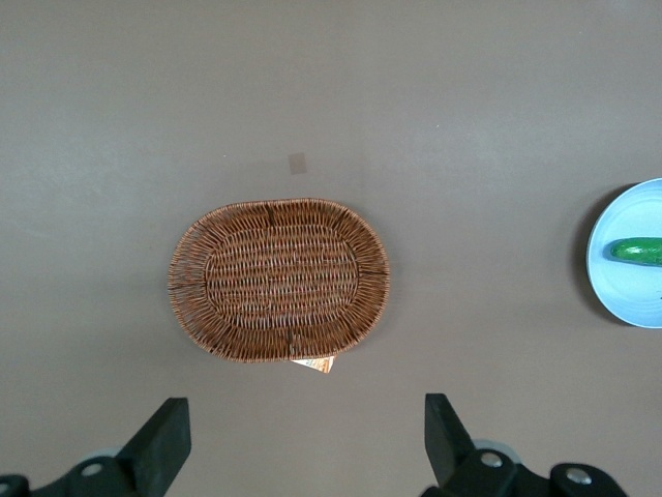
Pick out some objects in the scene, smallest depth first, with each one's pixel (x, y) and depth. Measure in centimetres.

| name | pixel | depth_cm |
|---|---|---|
| green cucumber | [641, 251] | 56.7 |
| brown wicker basket | [296, 279] | 58.2 |
| light blue plate | [631, 292] | 60.1 |

